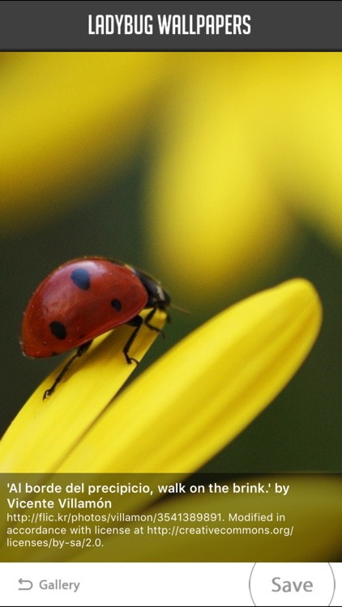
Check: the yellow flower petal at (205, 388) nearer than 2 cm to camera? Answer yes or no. no
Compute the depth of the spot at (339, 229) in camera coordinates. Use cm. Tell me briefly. Roughly 4 cm from the viewpoint.
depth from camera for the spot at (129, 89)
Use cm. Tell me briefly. Approximately 4 cm.
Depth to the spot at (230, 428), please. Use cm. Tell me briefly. I'd estimate 4 cm.
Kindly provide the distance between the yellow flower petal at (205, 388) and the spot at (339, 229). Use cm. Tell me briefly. Approximately 1 cm.
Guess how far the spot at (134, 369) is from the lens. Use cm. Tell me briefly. Roughly 4 cm.
